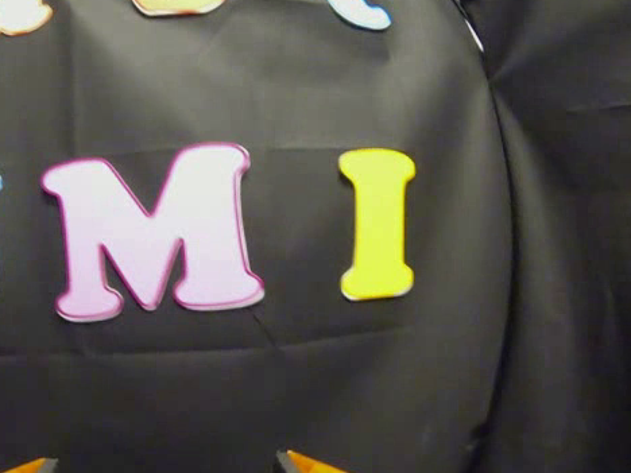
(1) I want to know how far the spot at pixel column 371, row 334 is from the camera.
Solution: I'd say 845 mm.
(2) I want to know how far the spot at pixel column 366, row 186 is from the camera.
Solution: I'd say 867 mm.
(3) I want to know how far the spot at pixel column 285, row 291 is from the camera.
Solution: I'd say 790 mm.
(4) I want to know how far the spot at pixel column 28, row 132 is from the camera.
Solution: I'd say 656 mm.
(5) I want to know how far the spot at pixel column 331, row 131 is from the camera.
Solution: I'd say 856 mm.
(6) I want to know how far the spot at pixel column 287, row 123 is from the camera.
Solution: I'd say 826 mm.
